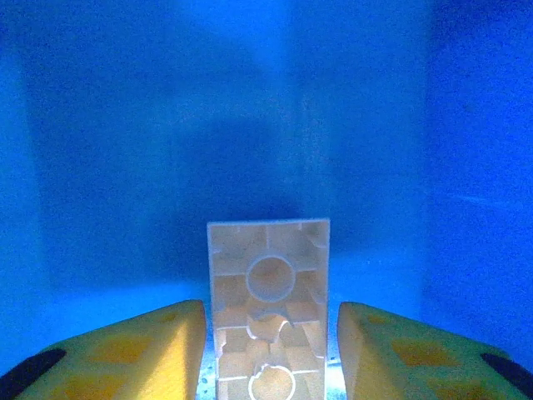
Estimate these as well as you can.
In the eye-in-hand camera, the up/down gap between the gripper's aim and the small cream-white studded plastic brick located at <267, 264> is 0.7 inches up.
